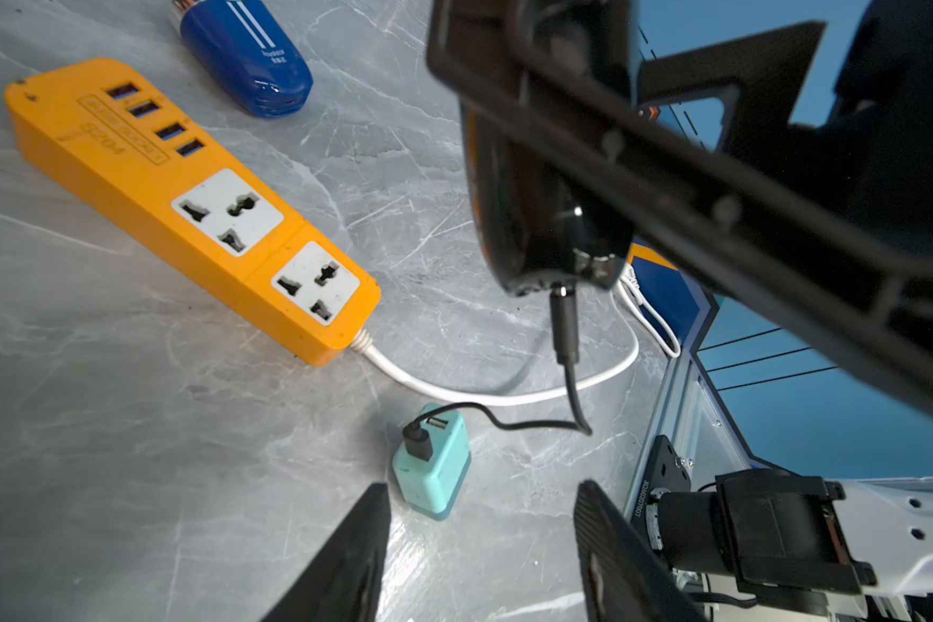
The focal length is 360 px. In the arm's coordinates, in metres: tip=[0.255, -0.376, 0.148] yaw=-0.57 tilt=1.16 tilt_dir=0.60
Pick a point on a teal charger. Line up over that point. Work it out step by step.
Teal charger: pixel (430, 464)
Going straight down, the gripper lands at: (311, 514)
Offset right in the picture ≈ 0.045 m
Offset up in the picture ≈ 0.022 m
Picture right, in the arm's axes = (cos(yaw), sin(yaw)) = (cos(-0.57), sin(-0.57)) = (0.842, -0.540)
Picture up, in the arm's axes = (-sin(yaw), cos(yaw)) = (0.540, 0.842)
Move = offset right × picture right + offset up × picture up = 0.045 × (0.842, -0.540) + 0.022 × (0.540, 0.842) = (0.050, -0.006) m
New position = tip + move = (0.255, -0.376) + (0.050, -0.006) = (0.305, -0.382) m
Length of the move = √(0.050² + (-0.006)²) = 0.050 m
Lined up before the move (within 0.02 m)? 0.050 ≥ 0.02, so no
